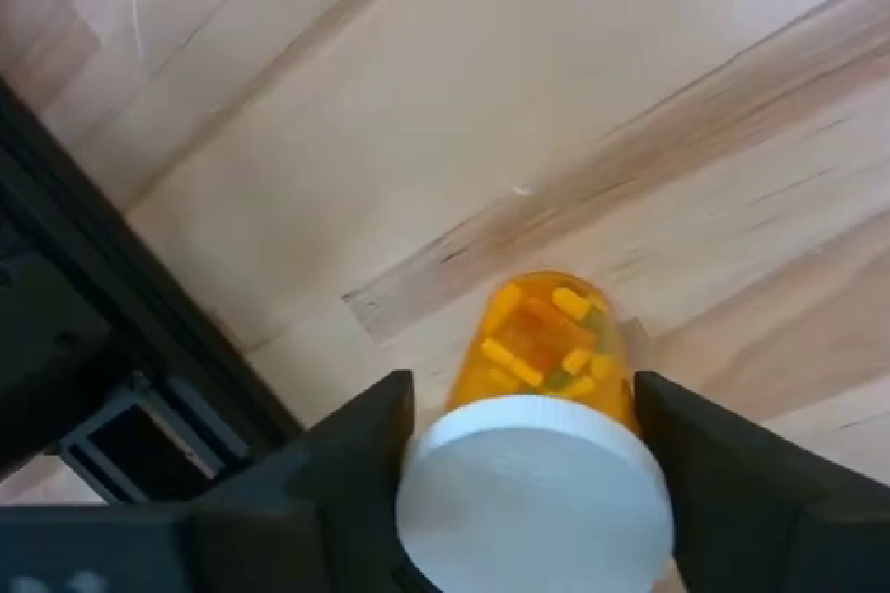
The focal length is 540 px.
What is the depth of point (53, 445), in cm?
15.1
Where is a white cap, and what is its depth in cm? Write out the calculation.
Location: (533, 503)
Opposite edges: (398, 494), (666, 494)
Size in pixels = 666 - 398 = 268 px
Real size ~ 4.0 cm
Distance = focal length * real size / size in pixels = 540 * 4.0 / 268 = 8.1 cm
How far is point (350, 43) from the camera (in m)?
0.12
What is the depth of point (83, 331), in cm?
13.7
